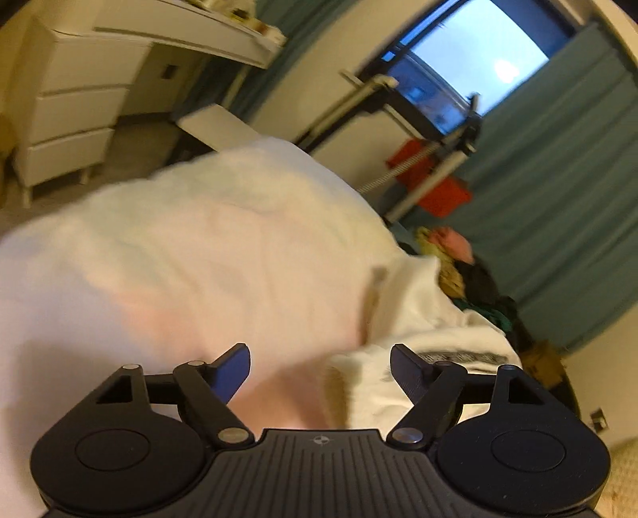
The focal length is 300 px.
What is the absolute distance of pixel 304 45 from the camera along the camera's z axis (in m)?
1.231

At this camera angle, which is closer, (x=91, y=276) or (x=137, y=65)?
(x=91, y=276)

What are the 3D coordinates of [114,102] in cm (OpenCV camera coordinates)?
(-65.9, -56.2, 64.8)

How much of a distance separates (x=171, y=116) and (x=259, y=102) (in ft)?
1.827

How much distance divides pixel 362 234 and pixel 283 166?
0.508 ft

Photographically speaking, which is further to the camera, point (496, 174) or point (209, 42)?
point (496, 174)

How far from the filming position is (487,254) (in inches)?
61.03

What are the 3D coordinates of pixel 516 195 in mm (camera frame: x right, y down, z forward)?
(1070, -459, 1333)

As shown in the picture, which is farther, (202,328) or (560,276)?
(560,276)

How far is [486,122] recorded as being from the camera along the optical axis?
1.186m

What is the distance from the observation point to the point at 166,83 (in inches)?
47.97

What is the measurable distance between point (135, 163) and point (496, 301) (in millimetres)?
1858

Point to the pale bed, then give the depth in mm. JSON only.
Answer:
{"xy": [179, 255], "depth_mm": 212}

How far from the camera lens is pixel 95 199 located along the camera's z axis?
185 mm

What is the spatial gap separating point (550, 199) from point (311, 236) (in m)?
1.635

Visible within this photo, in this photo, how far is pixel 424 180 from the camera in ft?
3.362

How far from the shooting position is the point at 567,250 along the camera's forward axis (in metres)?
1.337

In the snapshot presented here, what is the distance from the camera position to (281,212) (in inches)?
13.47

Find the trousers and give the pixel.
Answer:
[431, 358]
